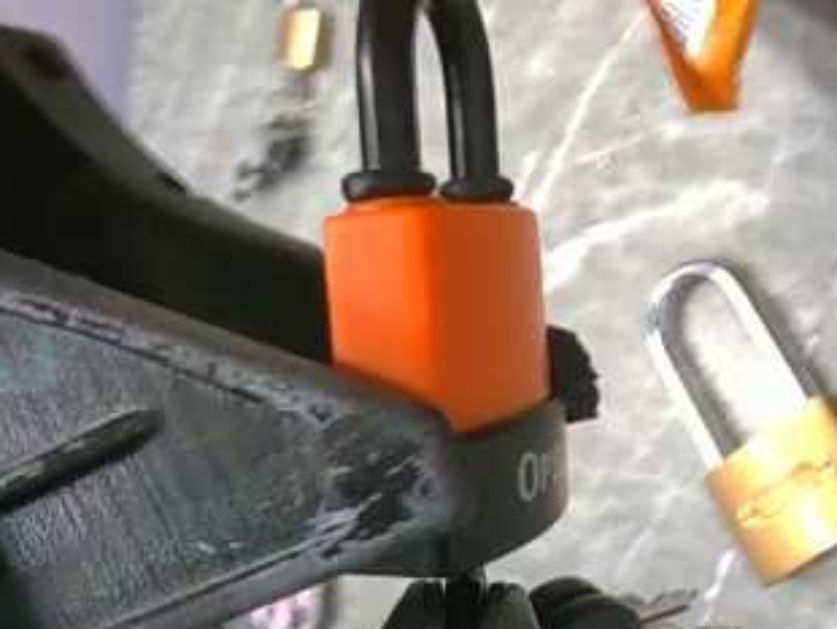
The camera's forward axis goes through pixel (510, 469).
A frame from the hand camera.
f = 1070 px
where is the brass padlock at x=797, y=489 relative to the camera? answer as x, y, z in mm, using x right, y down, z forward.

[95, 7, 349]

